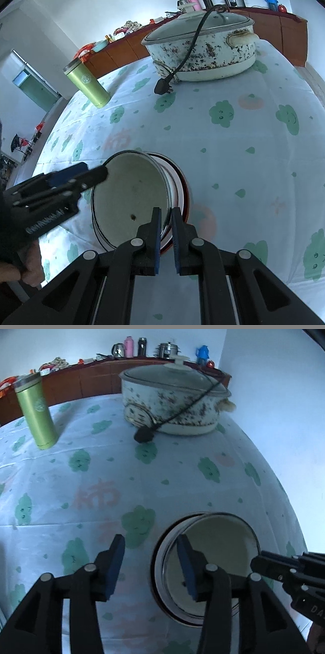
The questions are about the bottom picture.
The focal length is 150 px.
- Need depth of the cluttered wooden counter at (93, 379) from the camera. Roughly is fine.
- 137 centimetres
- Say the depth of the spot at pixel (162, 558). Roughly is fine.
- 13 centimetres
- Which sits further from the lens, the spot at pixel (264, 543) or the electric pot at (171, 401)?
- the electric pot at (171, 401)
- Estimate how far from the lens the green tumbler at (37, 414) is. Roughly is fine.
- 20 centimetres
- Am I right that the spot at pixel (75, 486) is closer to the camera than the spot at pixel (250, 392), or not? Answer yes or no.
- yes
